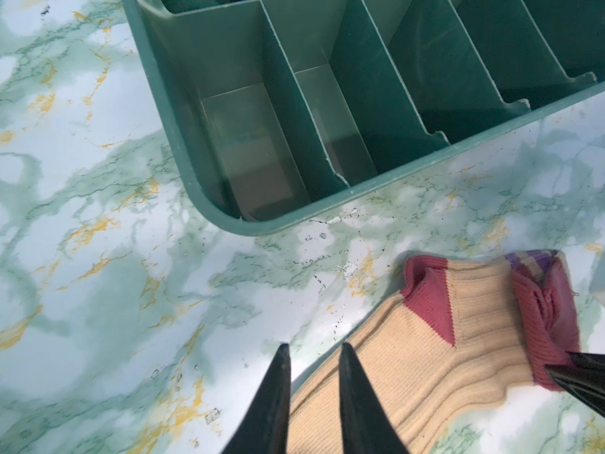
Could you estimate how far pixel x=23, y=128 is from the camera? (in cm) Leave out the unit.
17.6
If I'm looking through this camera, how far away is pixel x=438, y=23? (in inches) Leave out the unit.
6.5
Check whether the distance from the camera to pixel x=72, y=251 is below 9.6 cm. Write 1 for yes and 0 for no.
0
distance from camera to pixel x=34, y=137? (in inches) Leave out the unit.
6.9
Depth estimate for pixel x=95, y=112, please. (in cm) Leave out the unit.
18.3
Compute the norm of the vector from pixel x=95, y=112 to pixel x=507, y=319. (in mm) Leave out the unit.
337
